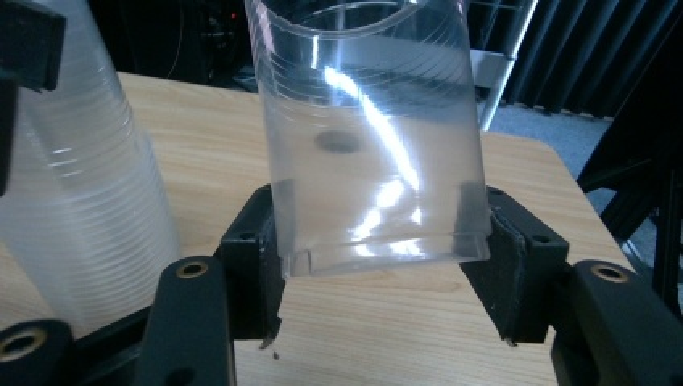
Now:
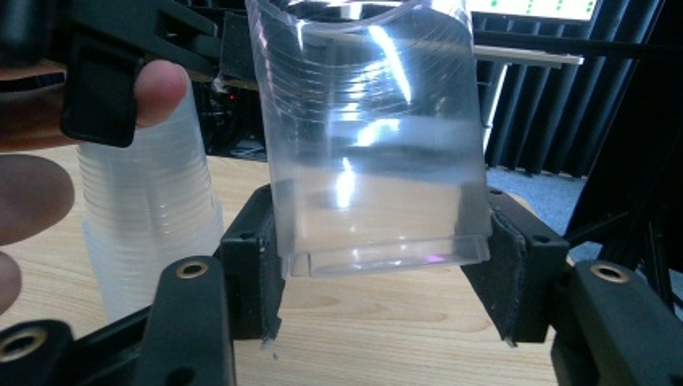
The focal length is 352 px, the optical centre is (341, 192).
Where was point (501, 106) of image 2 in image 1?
[529, 36]
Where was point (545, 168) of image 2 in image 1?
[566, 106]
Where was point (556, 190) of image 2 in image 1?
[574, 131]
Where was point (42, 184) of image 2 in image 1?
out of view
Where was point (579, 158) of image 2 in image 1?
[604, 98]
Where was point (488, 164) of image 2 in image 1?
[506, 101]
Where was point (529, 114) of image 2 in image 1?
[557, 46]
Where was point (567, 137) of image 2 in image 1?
[596, 73]
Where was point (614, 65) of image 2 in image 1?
out of view
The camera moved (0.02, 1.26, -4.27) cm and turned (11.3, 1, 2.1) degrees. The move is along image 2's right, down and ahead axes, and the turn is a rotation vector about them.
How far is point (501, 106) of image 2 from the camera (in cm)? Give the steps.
In image 1: (529, 36)
Lens distortion: small
Corrected for the turn = (529, 36) rotated by (-11.3, -1, -2.1) degrees = (505, 108)
Parallax in x = 505 − 501 = 4 px, too small to triangulate
Depth by eye ≈ 203.1 cm
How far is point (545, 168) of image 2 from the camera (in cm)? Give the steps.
In image 1: (566, 106)
Lens distortion: small
Corrected for the turn = (566, 106) rotated by (-11.3, -1, -2.1) degrees = (549, 170)
Parallax in x = 549 − 545 = 4 px, too small to triangulate
Depth by eye ≈ 216.6 cm
